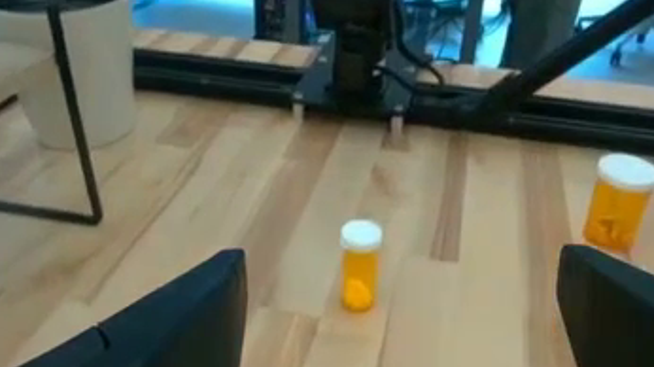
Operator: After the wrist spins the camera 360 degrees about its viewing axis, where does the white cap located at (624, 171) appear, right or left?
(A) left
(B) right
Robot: B
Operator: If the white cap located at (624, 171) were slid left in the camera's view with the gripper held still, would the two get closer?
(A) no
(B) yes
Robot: B
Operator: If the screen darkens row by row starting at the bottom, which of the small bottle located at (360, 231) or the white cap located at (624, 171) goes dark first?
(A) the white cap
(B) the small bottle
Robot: B
